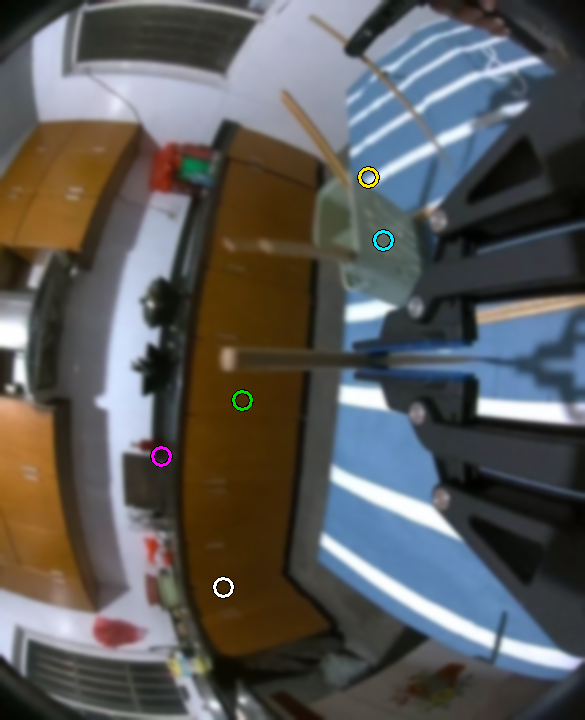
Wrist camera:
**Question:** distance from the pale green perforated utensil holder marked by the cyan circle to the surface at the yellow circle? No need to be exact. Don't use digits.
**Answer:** twenty-nine centimetres

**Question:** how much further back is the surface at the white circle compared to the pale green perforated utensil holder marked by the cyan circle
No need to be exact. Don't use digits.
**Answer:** ninety-seven centimetres

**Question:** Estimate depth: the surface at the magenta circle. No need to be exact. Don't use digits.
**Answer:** one hundred sixty-four centimetres

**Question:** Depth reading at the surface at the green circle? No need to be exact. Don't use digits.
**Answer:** one hundred forty centimetres

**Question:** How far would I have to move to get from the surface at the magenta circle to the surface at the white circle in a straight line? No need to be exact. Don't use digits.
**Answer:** ninety-six centimetres

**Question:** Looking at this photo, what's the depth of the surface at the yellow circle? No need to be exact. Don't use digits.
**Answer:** forty-three centimetres

